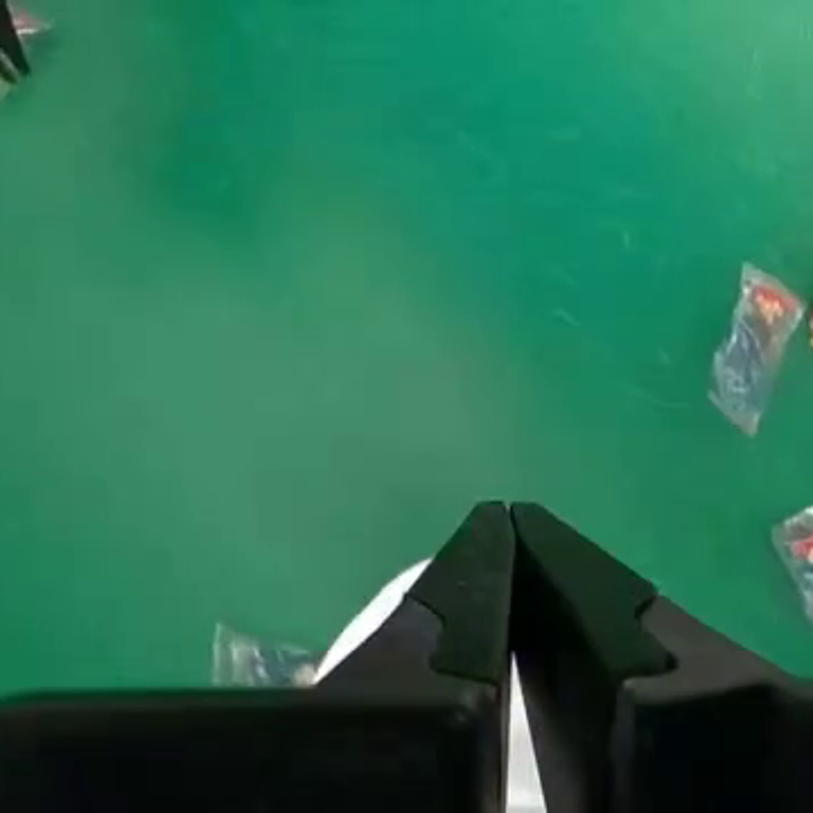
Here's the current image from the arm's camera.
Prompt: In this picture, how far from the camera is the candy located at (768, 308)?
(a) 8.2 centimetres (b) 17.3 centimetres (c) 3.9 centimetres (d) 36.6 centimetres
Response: (d)

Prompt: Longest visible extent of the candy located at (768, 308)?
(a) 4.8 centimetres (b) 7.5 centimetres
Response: (b)

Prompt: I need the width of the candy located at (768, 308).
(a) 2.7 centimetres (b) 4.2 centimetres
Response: (a)

